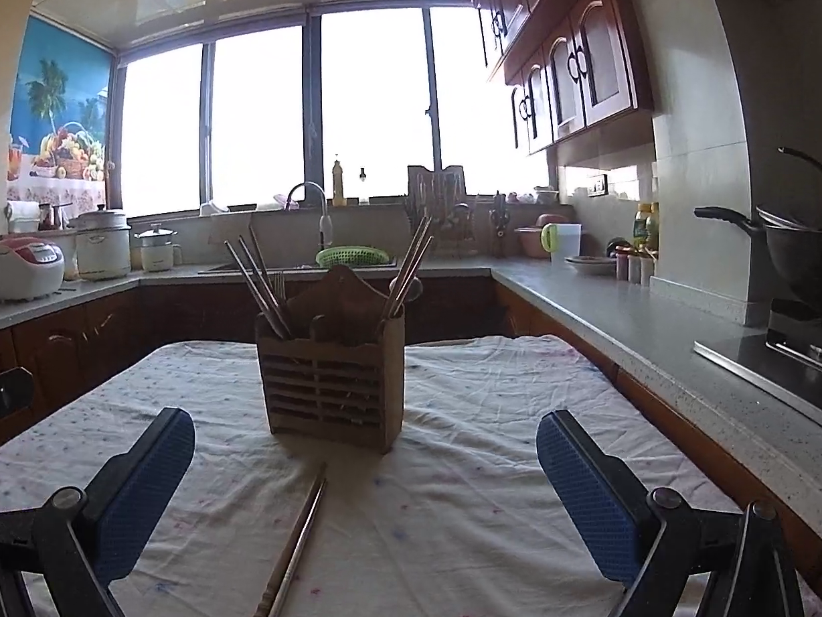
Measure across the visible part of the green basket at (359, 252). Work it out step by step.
Physical size: about 27.3 cm
Edges: (316, 258), (389, 255)
Size in pixels = sqrt((389 - 316)^2 + (258 - 255)^2) = 73 px
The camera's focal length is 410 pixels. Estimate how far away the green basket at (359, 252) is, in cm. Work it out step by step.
Depth = focal length * physical size / size in pixels = 410 * 27.3 / 73 = 153.3 cm
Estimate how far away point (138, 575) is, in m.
0.205
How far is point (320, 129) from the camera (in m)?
2.009
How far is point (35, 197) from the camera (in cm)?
149.2
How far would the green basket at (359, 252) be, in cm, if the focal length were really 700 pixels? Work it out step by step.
Depth = focal length * physical size / size in pixels = 700 * 27.3 / 73 = 261.8 cm
